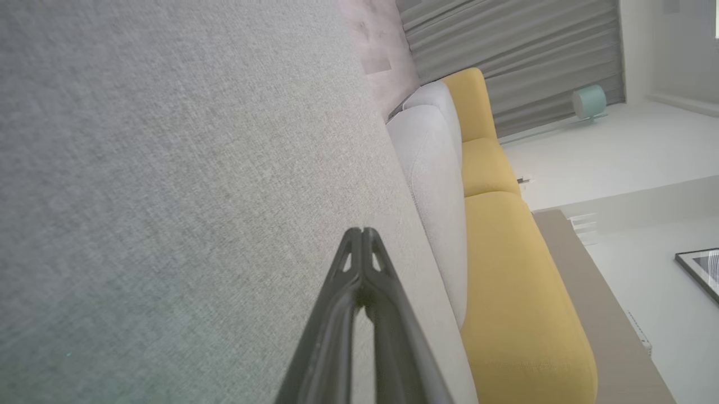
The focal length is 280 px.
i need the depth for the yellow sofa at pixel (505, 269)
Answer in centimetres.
107

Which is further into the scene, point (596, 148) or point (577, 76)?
point (577, 76)

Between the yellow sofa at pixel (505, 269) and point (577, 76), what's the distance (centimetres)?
318

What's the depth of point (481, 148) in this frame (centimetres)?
239

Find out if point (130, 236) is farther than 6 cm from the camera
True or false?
True

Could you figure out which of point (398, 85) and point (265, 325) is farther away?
point (398, 85)

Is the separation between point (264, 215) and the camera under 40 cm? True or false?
True

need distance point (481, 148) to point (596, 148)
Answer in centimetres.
96

